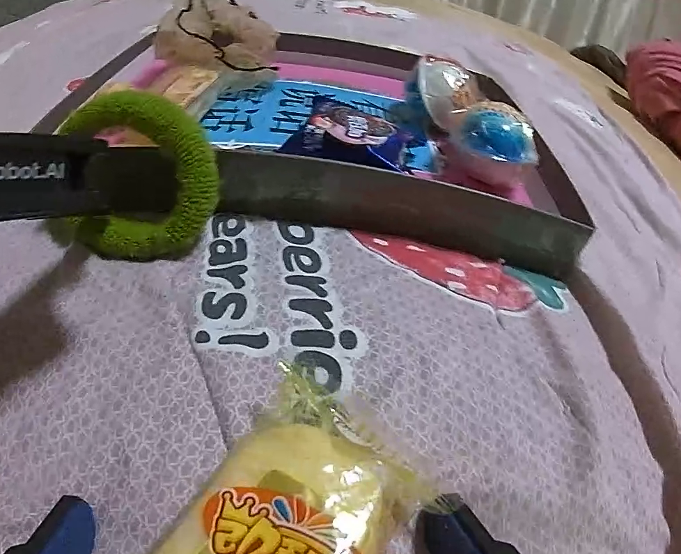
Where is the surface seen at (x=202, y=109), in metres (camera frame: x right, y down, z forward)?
(-0.077, -0.106, 0.238)

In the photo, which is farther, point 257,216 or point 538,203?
point 538,203

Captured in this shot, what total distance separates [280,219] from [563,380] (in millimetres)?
140

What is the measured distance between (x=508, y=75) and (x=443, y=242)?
0.38 meters

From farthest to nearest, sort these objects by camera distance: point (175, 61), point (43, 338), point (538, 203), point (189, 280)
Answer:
point (175, 61) → point (538, 203) → point (189, 280) → point (43, 338)

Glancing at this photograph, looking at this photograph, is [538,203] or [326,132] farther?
[538,203]

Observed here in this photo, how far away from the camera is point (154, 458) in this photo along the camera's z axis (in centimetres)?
10.0

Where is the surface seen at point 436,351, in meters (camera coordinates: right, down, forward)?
(0.035, 0.025, 0.148)

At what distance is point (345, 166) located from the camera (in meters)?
0.18

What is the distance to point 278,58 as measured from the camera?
0.34 metres

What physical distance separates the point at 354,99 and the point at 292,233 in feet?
0.55

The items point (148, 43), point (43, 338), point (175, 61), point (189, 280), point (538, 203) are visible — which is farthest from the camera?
point (148, 43)

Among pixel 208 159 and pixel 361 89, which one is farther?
pixel 361 89

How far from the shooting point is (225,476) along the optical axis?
0.08m

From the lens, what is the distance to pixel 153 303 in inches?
5.69

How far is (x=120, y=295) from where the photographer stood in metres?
0.14

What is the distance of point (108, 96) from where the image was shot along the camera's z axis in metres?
0.15

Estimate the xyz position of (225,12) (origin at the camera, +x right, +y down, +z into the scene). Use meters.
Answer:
(-0.076, -0.217, 0.285)

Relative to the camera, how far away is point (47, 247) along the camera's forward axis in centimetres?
16.0

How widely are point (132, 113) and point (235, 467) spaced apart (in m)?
0.14

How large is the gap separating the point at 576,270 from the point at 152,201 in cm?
21.6

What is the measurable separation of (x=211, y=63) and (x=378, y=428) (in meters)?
0.27

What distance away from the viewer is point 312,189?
0.619 feet
